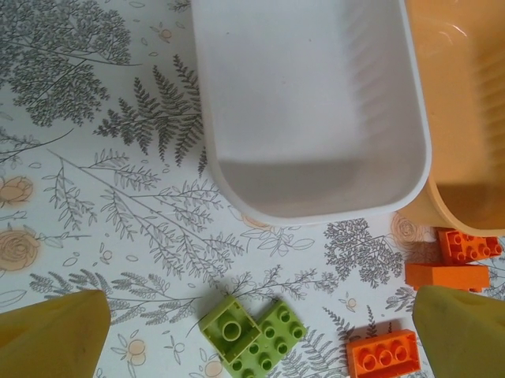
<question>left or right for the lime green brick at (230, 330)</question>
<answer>left</answer>
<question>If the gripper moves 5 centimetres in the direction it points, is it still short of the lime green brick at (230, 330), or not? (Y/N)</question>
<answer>Y</answer>
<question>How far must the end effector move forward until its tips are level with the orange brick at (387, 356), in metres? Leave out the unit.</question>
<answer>0.100</answer>
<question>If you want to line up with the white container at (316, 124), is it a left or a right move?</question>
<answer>right</answer>
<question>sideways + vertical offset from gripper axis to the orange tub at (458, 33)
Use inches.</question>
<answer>right 8.9 and up 3.2</answer>
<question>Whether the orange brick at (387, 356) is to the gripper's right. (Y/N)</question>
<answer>Y</answer>
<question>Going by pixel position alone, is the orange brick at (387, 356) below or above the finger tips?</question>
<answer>below</answer>
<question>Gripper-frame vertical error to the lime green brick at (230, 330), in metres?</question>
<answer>down 0.113</answer>
